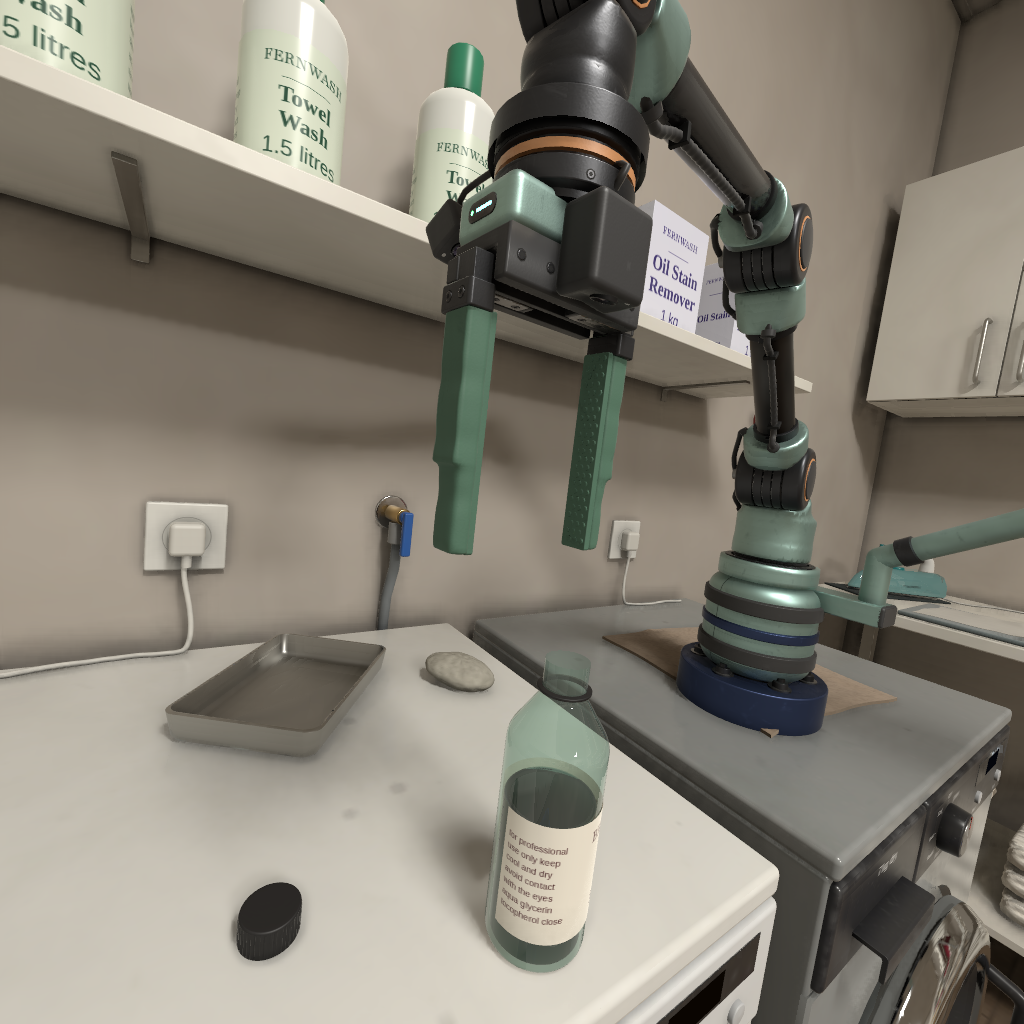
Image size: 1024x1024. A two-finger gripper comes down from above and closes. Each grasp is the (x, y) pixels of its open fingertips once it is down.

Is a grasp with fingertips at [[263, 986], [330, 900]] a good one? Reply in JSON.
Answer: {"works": false, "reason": "slips"}

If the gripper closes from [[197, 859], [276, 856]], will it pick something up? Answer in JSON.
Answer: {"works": false, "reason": "misses"}

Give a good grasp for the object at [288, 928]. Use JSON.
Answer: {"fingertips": [[211, 942], [320, 914]]}

